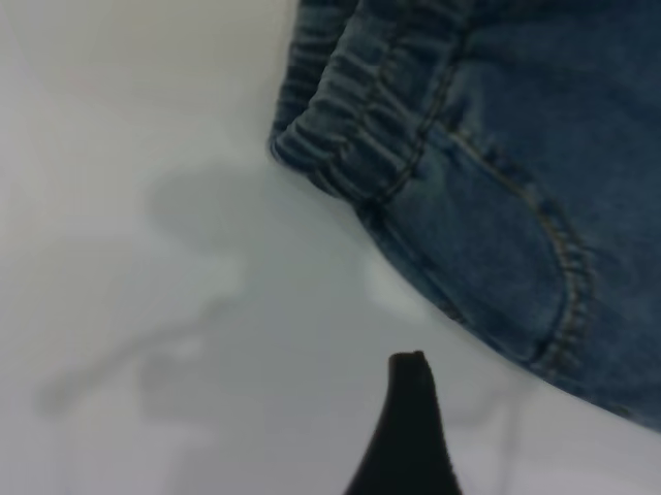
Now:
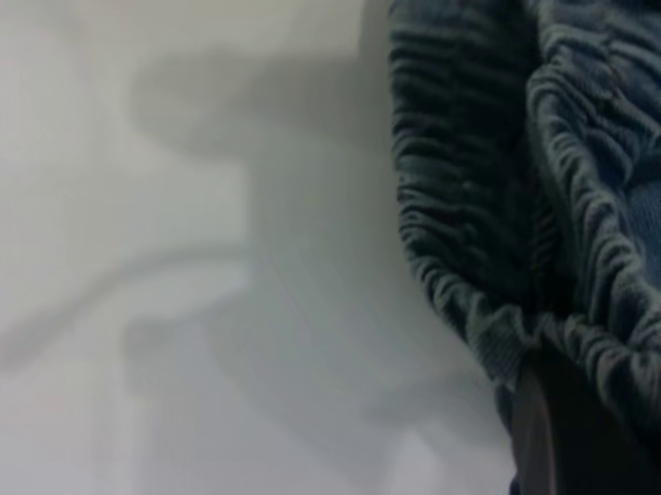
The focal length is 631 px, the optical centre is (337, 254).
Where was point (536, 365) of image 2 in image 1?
on the gripper
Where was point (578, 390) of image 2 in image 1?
on the gripper
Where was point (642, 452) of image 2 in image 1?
on the gripper
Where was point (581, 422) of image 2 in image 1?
on the gripper
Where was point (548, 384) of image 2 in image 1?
on the gripper
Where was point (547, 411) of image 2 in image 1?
on the gripper
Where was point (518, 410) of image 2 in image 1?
on the gripper
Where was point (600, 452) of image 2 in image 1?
on the gripper
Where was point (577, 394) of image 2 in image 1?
on the gripper
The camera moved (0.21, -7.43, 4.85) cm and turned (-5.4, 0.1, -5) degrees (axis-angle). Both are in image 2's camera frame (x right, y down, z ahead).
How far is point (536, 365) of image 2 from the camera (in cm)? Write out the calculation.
Match in image 1: it moves with the camera, so can't triangulate
Depth by eye ≈ 11.9 cm
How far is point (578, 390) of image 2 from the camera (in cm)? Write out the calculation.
Match in image 1: it moves with the camera, so can't triangulate
Depth by eye ≈ 10.9 cm
